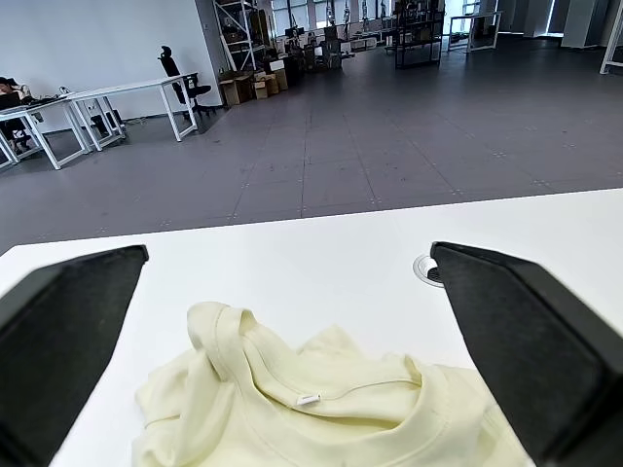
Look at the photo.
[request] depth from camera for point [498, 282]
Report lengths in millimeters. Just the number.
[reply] 67
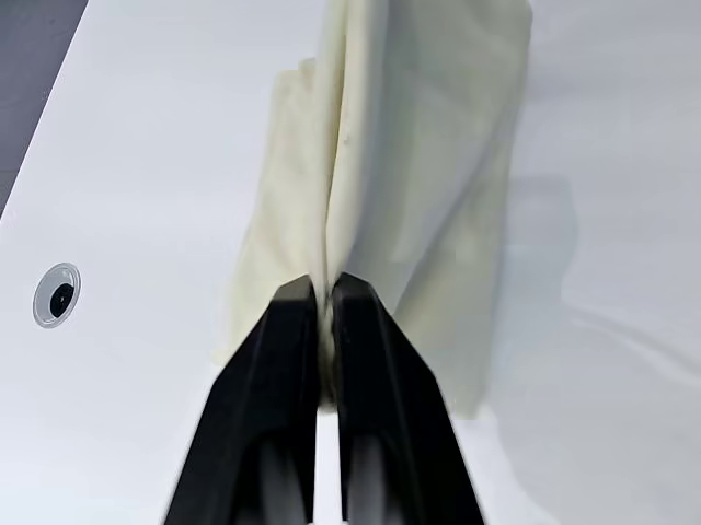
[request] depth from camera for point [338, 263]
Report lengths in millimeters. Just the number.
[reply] 86
